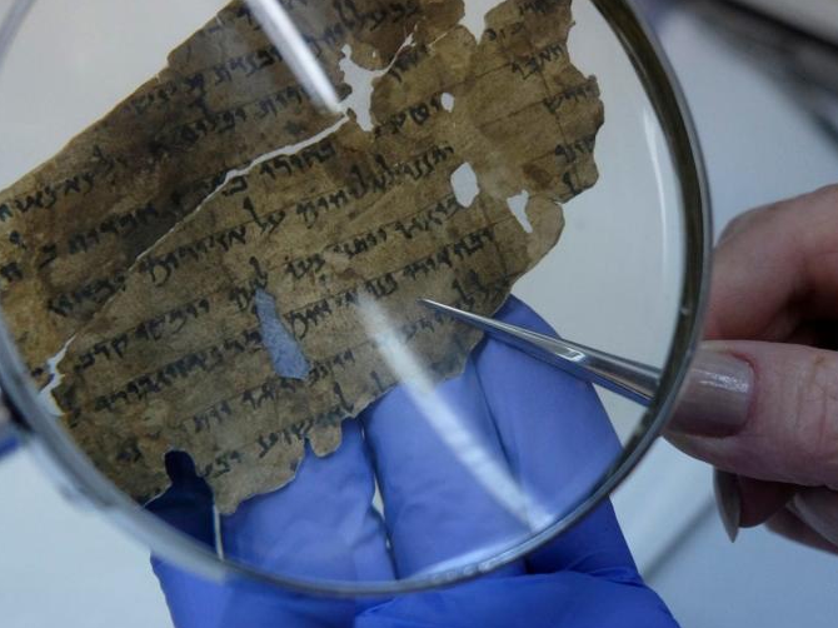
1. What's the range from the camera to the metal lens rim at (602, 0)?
10 in
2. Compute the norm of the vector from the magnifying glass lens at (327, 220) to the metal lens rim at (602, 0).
2 in
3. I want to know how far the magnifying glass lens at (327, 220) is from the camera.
10 in
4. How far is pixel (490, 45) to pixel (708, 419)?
2 in
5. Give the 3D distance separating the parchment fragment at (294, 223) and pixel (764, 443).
3 in
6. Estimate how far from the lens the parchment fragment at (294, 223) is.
10 in
